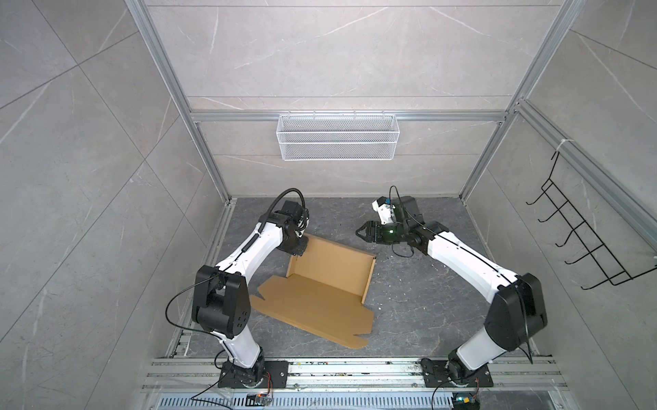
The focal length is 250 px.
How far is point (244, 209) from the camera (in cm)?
118.7
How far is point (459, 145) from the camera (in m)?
1.07
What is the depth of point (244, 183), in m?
1.22
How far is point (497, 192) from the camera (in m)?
1.04
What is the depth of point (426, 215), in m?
1.17
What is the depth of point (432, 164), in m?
1.14
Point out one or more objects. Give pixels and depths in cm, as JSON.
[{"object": "white wire mesh basket", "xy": [300, 136], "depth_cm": 91.9}]
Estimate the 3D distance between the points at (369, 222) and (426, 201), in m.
0.59
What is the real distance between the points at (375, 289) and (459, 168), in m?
0.70
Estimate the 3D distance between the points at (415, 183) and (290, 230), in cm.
78.0
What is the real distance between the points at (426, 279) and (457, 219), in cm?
37.2
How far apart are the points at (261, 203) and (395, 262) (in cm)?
68.1
